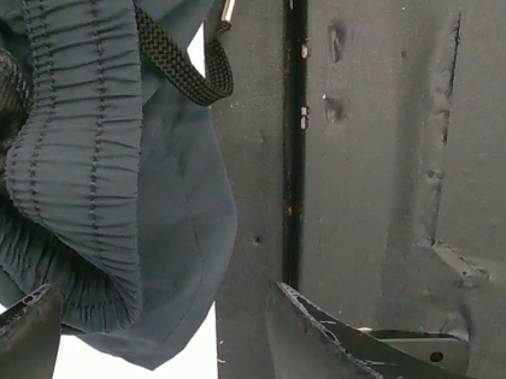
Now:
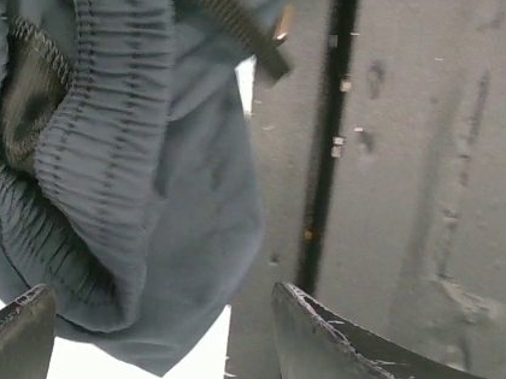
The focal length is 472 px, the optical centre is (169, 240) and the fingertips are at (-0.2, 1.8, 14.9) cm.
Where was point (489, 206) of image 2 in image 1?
[476, 161]
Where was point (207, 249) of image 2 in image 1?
[181, 236]
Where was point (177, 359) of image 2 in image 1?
[171, 352]
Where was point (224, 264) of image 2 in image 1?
[199, 248]
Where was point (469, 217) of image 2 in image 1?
[455, 175]
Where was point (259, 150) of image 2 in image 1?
[227, 129]
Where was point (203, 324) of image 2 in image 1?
[190, 313]
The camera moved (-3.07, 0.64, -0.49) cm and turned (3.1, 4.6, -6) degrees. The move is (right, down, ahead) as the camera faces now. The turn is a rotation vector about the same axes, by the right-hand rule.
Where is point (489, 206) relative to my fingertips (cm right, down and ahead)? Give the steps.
In image 1: (476, 161)
Lens distortion: small
With the camera's turn undone = (476, 161) rotated by (-3.1, -4.6, 6) degrees = (428, 219)
Parallax in x = 428 - 489 = -61 px
Pixels from centre = 428 - 169 = 259 px
Depth = (focal length * move right - pixels from centre * move ahead) / parallax = (472 * (-3.07) - 259 * (-0.49)) / (-61) = (-1449.04 - (-126.91)) / (-61) = -1322.13 / (-61) = 21.7 cm
Right of the camera ≈ 15.0 cm
Down from the camera ≈ -1.6 cm
From the fingertips = (right, down, depth) - fingertips = (15.0, -1.6, 21.7) - (-0.2, 1.8, 14.9) = (15.2, -3.4, 6.8) cm
Between the fingers? no
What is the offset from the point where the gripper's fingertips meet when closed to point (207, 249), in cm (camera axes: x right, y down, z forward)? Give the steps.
In image 1: (181, 236)
Lens distortion: small
With the camera's turn undone = (181, 236) rotated by (-3.1, -4.6, 6) degrees = (142, 261)
Parallax in x = 142 - 207 = -65 px
Pixels from centre = 142 - 169 = -27 px
Depth = (focal length * move right - pixels from centre * move ahead) / parallax = (472 * (-3.07) - (-27) * (-0.49)) / (-65) = (-1449.04 - 13.23) / (-65) = -1462.27 / (-65) = 22.5 cm
Right of the camera = (x - centre x) * depth / focal length = (207 - 169) * 22.5 / 472 = 1.8 cm
Down from the camera = (y - centre y) * depth / focal length = (249 - 240) * 22.5 / 472 = 0.4 cm
From the fingertips = (right, down, depth) - fingertips = (1.8, 0.4, 22.5) - (-0.2, 1.8, 14.9) = (2.0, -1.4, 7.6) cm
Between the fingers? no
